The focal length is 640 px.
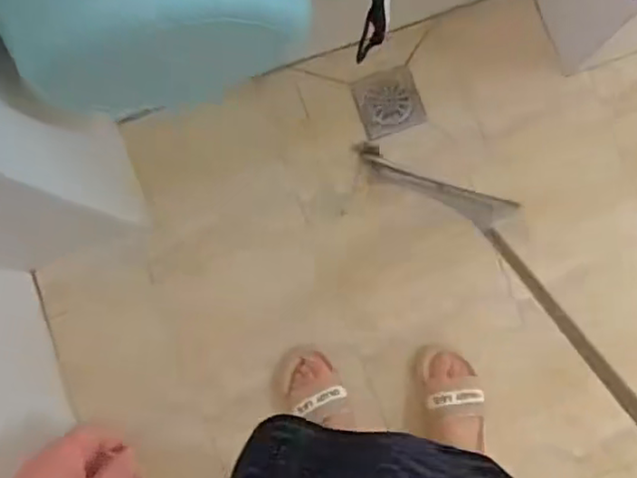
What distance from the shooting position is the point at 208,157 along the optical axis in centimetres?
118.5

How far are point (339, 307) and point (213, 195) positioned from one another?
312 millimetres

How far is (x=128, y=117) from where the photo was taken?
1123 millimetres

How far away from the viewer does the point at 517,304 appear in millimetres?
1102

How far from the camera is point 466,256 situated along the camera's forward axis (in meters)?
1.16

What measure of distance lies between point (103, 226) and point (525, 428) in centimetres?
82.8

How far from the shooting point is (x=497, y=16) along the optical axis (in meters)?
1.12

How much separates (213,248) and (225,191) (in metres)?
0.11

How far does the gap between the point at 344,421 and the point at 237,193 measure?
454 millimetres

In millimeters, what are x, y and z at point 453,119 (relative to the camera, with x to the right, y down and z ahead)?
(248, -218, 1167)

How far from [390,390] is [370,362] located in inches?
2.66

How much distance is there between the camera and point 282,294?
47.49 inches

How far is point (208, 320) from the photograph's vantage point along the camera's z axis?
1.22 meters

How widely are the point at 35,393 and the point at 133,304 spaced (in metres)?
0.22

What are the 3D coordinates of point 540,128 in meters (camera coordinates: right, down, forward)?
(0.394, -0.197, 1.126)

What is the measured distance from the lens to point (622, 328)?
113.3 centimetres

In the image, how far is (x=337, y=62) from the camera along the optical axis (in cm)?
121.0

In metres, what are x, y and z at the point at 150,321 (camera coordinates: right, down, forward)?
(-0.314, 0.155, 1.211)
